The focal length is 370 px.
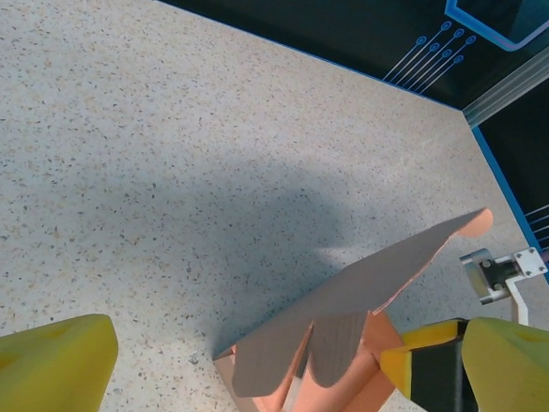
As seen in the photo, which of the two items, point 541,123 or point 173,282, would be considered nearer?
point 173,282

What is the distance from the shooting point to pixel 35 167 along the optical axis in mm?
289

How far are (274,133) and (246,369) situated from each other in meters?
0.29

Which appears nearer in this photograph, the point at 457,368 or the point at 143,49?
the point at 457,368

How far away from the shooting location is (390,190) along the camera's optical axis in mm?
518

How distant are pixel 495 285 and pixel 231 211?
23.7cm

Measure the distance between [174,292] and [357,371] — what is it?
19.0cm

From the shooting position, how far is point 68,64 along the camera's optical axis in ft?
1.14

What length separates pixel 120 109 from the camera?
353 mm

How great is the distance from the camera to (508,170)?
0.76m

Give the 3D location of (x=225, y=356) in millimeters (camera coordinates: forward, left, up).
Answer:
(281, 37, -115)

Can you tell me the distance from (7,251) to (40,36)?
21.6cm

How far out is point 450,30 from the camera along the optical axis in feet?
2.00

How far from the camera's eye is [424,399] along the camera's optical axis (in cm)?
26.1

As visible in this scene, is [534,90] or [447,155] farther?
[534,90]

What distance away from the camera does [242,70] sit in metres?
0.47

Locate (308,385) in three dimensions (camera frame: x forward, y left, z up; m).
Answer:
(0.318, -0.030, -0.156)

